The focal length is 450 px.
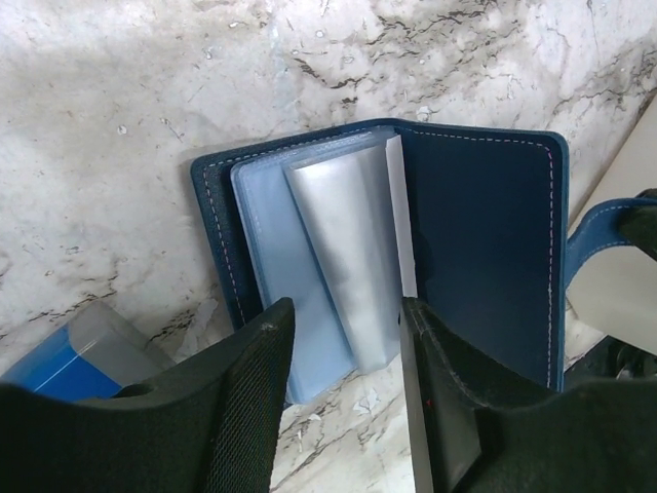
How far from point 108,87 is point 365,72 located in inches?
3.51

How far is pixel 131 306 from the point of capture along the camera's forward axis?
149 millimetres

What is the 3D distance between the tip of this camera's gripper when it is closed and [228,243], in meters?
0.045

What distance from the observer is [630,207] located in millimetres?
154

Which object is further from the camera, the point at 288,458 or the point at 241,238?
the point at 288,458

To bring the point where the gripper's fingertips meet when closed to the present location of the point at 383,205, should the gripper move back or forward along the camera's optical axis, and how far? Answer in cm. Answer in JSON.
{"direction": "forward", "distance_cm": 2.3}

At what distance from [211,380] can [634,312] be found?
254 millimetres

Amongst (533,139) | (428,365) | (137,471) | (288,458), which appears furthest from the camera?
(288,458)

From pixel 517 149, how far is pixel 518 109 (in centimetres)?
11.8

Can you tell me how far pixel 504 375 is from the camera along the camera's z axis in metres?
0.080

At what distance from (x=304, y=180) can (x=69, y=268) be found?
0.075 m

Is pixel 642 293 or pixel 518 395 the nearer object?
pixel 518 395

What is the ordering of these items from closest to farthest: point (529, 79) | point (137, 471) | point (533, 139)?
point (137, 471) → point (533, 139) → point (529, 79)

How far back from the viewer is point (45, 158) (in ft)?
0.420

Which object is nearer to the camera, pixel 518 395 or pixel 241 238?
pixel 518 395

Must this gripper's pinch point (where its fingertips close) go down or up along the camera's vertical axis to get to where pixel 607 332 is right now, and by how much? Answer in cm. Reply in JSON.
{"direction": "down", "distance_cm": 3.7}

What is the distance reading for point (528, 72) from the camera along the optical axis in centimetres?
21.8

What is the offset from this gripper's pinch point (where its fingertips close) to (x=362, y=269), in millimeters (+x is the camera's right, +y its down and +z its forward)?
(7, -11, 24)

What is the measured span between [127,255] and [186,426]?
9.5 centimetres

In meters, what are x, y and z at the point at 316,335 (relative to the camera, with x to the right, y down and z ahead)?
(-0.004, 0.036, 0.180)

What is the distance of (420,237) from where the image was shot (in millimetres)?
175

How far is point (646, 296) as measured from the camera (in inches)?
9.01

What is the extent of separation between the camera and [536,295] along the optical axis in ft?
0.439

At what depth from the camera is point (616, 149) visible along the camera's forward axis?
0.921 feet

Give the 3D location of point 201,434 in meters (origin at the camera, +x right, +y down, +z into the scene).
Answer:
(-0.019, 0.028, 0.068)

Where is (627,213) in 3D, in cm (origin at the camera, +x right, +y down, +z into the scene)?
(11.0, -1.2, 15.4)

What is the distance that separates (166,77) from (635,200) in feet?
0.543
